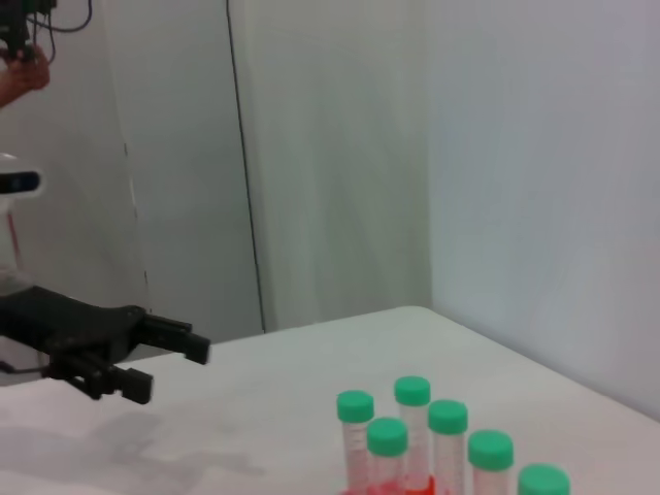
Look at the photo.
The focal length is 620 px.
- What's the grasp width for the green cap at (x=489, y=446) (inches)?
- About 0.9 inches.
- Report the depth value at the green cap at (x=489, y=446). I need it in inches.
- That's 12.0 inches.
